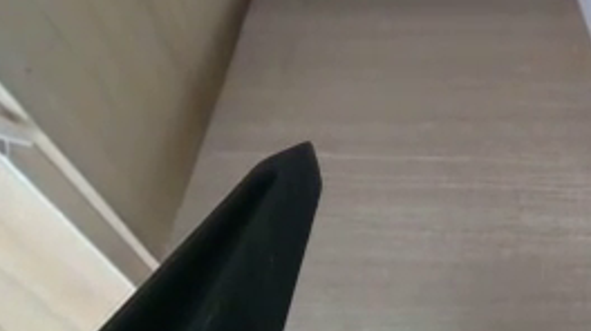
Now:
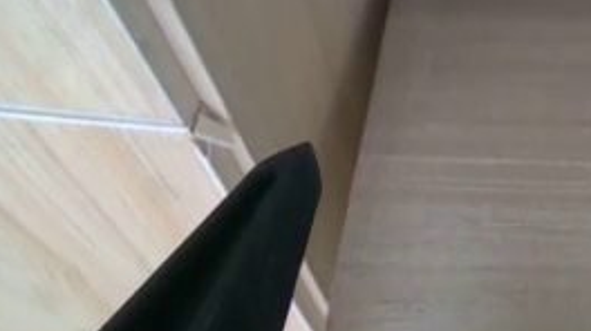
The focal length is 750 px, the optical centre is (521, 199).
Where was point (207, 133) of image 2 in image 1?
[0, 131]
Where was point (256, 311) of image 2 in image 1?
on the gripper
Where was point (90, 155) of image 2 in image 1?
out of view
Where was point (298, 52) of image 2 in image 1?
[129, 51]
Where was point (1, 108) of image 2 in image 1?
out of view
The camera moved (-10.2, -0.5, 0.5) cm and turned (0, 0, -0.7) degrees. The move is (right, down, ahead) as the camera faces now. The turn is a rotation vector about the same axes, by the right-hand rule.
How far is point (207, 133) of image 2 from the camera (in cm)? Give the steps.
Match in image 1: (0, 131)
Lens distortion: small
Without the rotation = (0, 131) rotated by (0, 0, 0.7) degrees = (1, 125)
Disparity in x = 1 - 207 = -206 px
Pixels from centre = 1 - 521 = -520 px
Depth = (focal length * move right - pixels from centre * move ahead) / disparity = (750 * (-10.2) - (-520) * 0.5) / (-206) = (-7650 - (-260)) / (-206) = -7390 / (-206) = 35.9 cm
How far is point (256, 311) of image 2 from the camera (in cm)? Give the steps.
Match in image 1: it moves with the camera, so can't triangulate
Depth ≈ 10.4 cm
